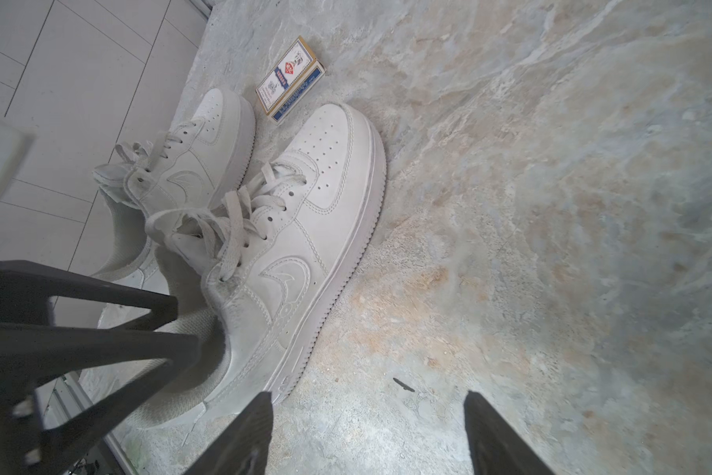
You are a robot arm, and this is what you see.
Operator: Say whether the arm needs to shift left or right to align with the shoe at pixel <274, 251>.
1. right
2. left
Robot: 2. left
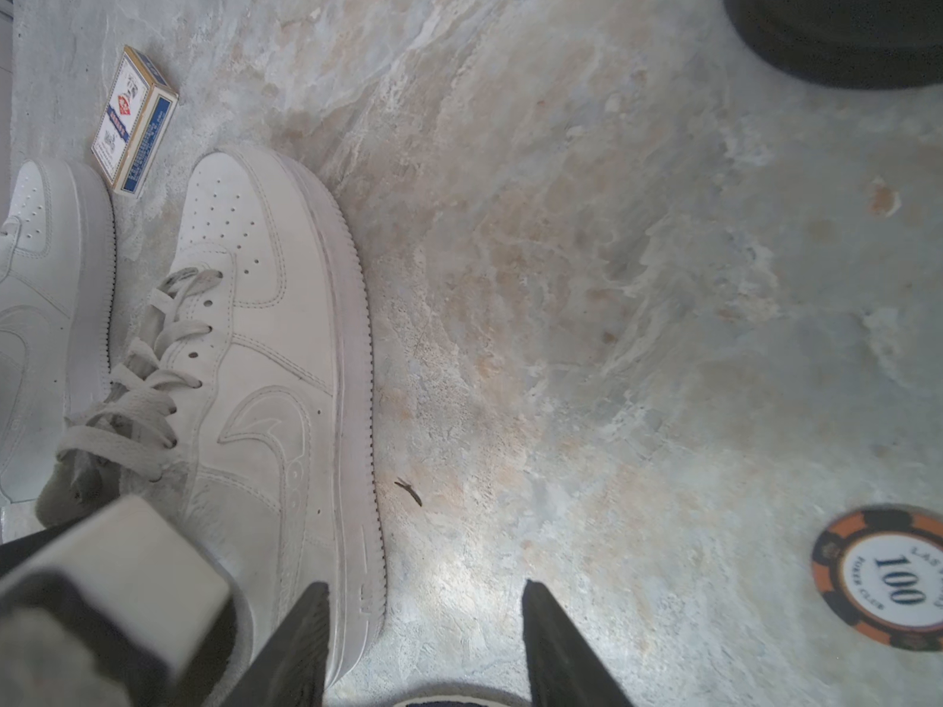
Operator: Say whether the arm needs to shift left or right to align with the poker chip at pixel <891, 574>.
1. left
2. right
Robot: 2. right
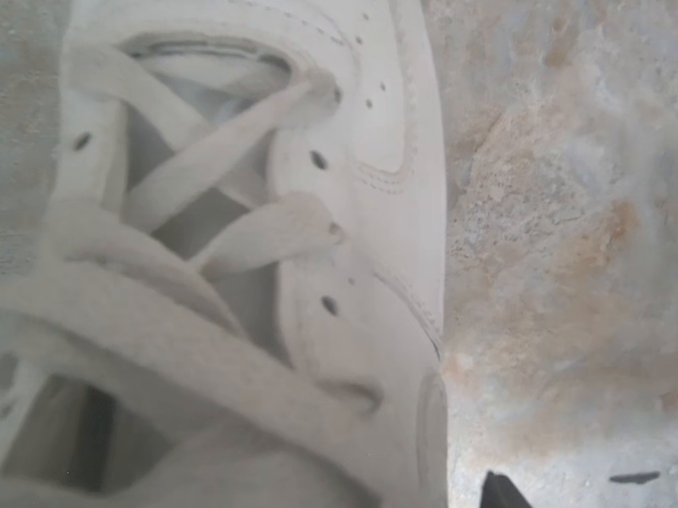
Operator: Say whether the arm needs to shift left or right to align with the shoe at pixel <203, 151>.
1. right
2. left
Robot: 2. left
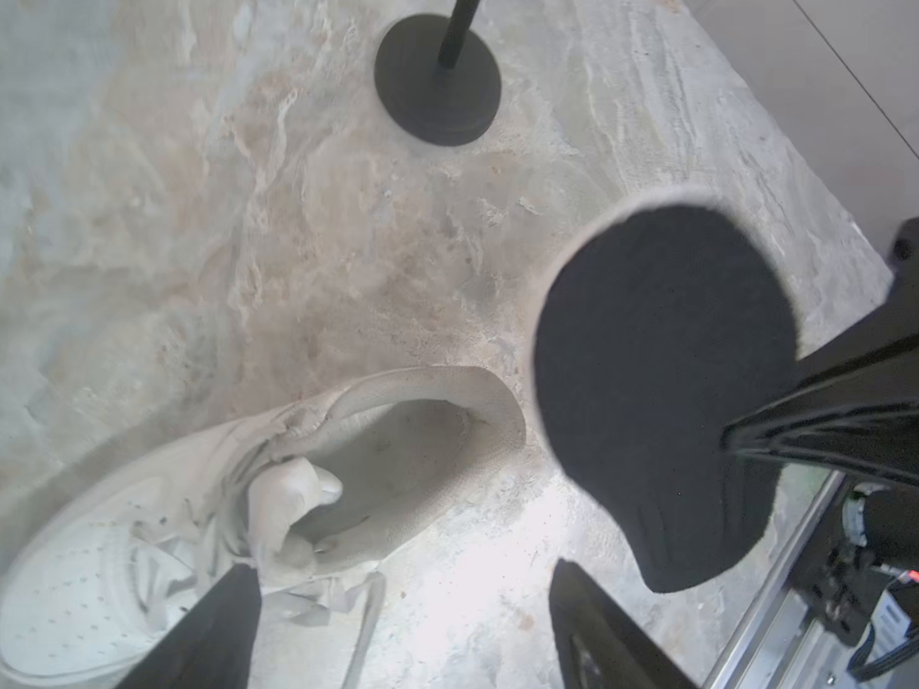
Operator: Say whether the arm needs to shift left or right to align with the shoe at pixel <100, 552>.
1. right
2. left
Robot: 2. left
